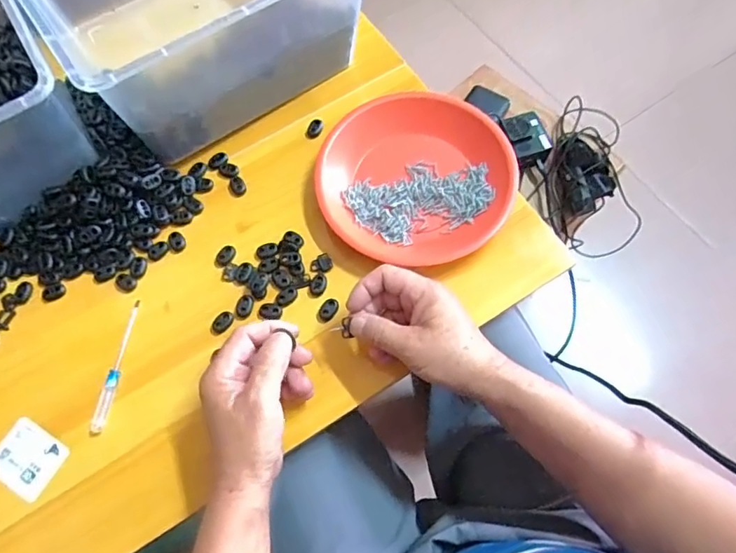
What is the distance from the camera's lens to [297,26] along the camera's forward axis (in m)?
0.504

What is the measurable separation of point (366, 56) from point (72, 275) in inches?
15.80

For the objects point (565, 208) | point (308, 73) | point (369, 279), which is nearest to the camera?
point (369, 279)

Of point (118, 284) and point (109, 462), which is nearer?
point (109, 462)

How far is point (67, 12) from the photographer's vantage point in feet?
1.940

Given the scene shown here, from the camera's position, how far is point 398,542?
458mm

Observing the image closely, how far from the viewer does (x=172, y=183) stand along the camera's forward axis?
51.1 cm

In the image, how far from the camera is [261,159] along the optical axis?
0.539 meters

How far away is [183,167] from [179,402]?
0.243 meters

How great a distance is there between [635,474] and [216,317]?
367 mm

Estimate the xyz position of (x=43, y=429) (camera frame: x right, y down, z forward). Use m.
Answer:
(-0.291, 0.138, 0.445)

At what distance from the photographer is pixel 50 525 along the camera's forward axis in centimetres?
41.3

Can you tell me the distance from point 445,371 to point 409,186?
0.685 feet

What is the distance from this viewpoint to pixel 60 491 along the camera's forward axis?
0.427m

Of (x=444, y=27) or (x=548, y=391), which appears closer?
(x=548, y=391)

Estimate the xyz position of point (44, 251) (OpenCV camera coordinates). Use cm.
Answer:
(-32.4, -2.5, 49.7)

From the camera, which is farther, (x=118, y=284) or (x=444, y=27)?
(x=444, y=27)

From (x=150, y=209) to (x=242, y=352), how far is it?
0.687ft

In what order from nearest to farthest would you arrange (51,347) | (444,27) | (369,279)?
(369,279) → (51,347) → (444,27)

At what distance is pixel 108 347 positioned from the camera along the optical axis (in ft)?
1.538

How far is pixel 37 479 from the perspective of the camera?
0.429 m

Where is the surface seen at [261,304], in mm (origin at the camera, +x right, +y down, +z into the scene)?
(-102, 27, 473)

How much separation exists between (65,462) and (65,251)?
0.201 meters
